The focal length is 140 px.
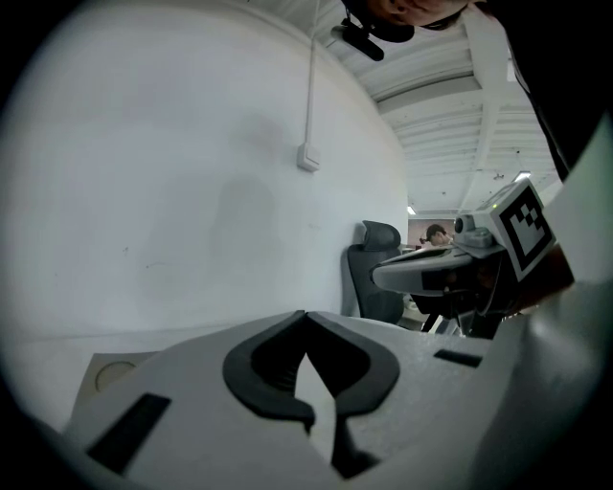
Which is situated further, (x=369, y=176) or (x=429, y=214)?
(x=429, y=214)

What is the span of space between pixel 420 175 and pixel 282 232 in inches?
163.90

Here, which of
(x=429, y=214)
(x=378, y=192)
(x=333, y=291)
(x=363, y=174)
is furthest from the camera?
(x=429, y=214)

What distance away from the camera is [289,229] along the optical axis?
20.20 inches

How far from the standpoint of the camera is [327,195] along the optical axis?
63.8cm

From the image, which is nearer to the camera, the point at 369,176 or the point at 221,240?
the point at 221,240

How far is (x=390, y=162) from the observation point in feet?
4.417

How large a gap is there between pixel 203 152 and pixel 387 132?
6.490ft

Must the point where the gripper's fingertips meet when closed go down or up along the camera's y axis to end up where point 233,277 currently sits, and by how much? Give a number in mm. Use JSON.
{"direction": "down", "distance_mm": 48}

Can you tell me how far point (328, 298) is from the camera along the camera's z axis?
68.3 centimetres

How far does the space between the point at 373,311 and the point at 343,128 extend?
1.092 meters

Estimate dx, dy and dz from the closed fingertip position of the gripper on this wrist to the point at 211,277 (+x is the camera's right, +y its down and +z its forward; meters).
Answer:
(-0.268, 0.042, 0.236)

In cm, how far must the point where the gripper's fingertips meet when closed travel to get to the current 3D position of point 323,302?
60.5

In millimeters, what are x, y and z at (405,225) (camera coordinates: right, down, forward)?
(1412, -242, 1816)

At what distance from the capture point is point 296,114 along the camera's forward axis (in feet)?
1.617

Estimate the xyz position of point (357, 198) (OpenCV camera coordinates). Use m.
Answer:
(0.311, -0.267, 0.831)

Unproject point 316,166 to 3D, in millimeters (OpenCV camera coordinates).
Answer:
(39, -299, 524)

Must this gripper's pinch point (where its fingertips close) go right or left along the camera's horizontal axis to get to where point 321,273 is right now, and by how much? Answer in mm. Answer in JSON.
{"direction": "right", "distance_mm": 58}

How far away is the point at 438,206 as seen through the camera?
4.447 meters

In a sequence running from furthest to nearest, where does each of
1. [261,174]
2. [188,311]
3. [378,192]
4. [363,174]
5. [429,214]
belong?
[429,214]
[378,192]
[363,174]
[261,174]
[188,311]

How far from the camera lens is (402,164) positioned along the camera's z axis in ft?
6.069

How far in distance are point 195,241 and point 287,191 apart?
334mm

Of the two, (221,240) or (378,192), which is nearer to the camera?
(221,240)

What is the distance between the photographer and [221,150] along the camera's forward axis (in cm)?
33.6

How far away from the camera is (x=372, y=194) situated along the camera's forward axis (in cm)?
97.6

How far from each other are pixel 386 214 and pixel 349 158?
0.697m

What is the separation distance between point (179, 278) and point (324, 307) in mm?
602
